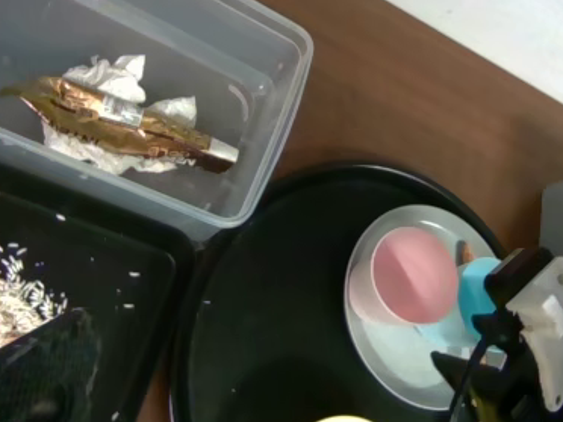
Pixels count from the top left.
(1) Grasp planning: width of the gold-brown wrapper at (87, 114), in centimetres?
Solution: About 4.0 centimetres
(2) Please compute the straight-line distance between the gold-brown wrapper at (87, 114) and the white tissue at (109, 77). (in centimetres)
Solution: About 3.5 centimetres
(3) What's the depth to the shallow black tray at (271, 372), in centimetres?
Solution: About 40.6 centimetres
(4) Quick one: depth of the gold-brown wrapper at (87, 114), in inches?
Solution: About 14.4 inches
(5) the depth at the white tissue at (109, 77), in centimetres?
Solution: About 38.1 centimetres
